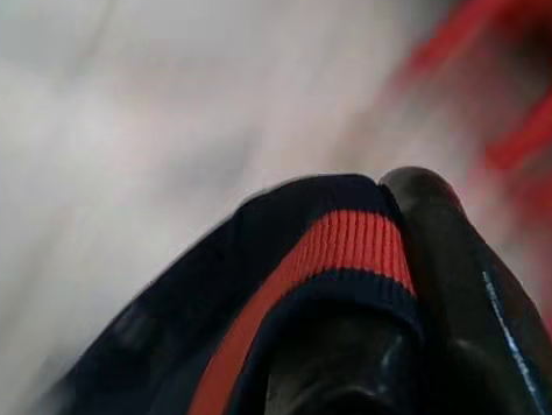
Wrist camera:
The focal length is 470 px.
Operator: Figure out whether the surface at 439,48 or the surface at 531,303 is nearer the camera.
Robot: The surface at 531,303
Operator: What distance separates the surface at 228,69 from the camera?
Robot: 34.3 inches
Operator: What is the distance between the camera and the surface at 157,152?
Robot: 31.5 inches
